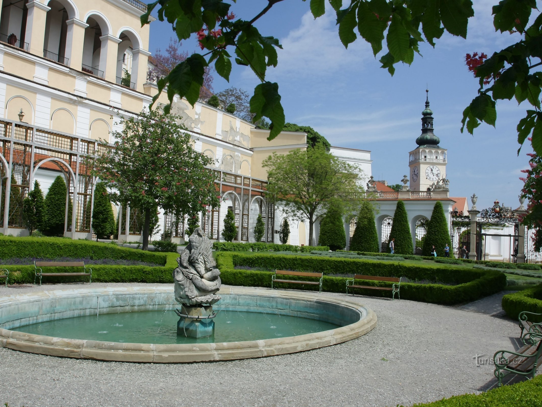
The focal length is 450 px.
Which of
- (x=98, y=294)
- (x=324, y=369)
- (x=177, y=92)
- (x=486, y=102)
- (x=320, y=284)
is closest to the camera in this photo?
(x=177, y=92)

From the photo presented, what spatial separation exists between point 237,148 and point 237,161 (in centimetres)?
290

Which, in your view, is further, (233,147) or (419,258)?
(233,147)

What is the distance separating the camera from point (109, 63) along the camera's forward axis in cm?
3212

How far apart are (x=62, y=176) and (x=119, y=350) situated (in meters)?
20.7

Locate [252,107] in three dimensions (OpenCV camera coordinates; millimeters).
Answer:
(-100, -533, 2518)

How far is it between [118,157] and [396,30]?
1995 centimetres

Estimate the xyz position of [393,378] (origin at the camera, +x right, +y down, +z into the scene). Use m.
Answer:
(1.61, 2.28, 5.90)

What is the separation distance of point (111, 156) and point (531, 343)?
19281 millimetres

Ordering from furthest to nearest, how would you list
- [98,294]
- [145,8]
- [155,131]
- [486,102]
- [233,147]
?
[233,147]
[145,8]
[155,131]
[98,294]
[486,102]

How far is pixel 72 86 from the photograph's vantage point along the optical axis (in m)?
30.0

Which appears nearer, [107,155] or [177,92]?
[177,92]

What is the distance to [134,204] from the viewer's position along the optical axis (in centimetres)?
1999

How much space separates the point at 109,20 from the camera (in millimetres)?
31920

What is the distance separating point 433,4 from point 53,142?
21691 millimetres

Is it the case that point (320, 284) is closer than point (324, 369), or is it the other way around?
point (324, 369)

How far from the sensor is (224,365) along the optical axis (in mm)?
6173

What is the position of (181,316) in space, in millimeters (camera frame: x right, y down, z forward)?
(-1711, 2163, 8686)

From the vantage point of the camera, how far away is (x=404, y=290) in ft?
46.1

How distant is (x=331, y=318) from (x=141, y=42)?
29.5m

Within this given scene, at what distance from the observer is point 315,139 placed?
2104 inches

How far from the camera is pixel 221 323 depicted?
10181mm

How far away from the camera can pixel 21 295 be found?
32.2 ft
